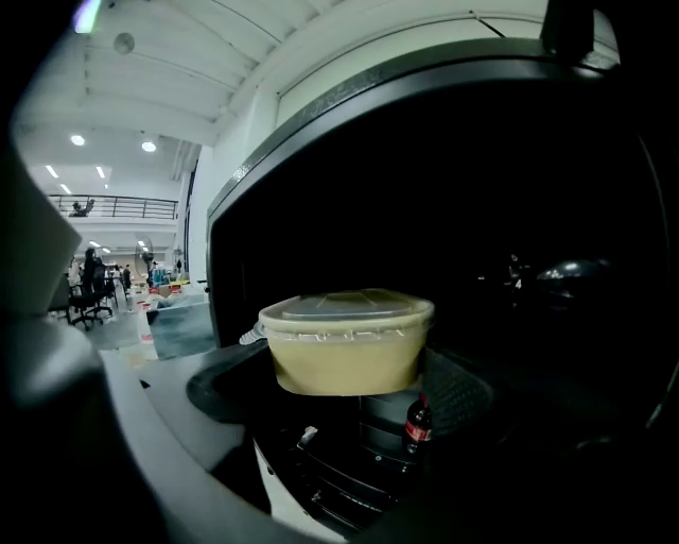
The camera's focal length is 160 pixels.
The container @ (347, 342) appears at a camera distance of 7 centimeters.
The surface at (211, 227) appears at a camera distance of 16 centimeters.
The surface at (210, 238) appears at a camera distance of 16 centimeters.
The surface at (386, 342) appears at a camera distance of 7 centimeters.
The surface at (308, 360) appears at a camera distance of 7 centimeters.
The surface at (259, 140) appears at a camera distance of 92 centimeters.
